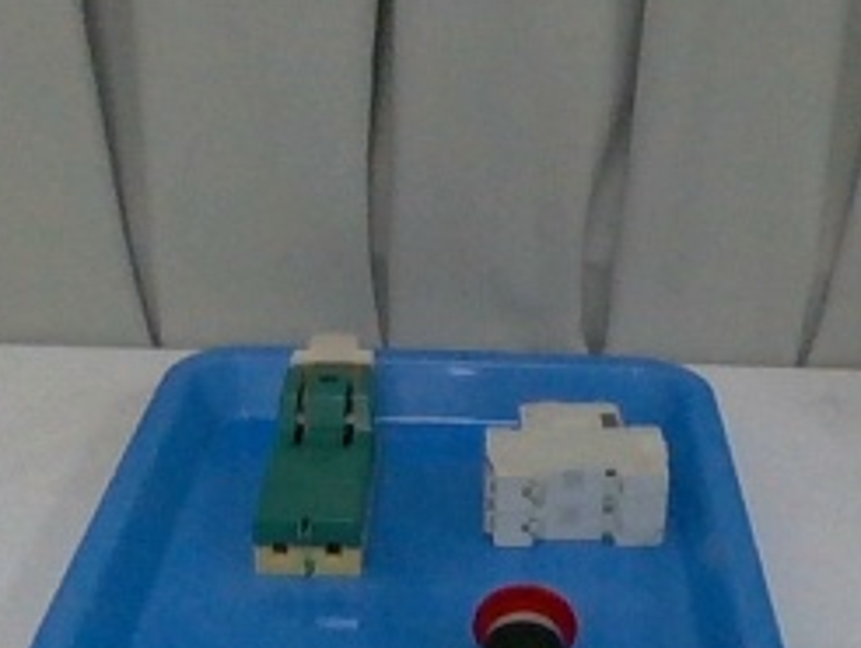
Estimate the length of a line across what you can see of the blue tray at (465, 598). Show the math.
Real span: about 26.2 cm
Edge pixels: (65, 580), (775, 613)
Span in the image = sqrt((775 - 65)^2 + (613 - 580)^2) = 711 px
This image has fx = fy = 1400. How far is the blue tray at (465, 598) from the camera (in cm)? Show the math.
Distance from the camera = focal length * real span / span in the image = 1400 * 26.2 / 711 = 51.6 cm
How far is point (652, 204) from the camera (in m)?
0.692
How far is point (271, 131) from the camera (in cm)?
67.9
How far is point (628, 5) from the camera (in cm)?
64.5
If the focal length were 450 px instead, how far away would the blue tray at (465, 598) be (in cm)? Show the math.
Distance from the camera = focal length * real span / span in the image = 450 * 26.2 / 711 = 16.6 cm
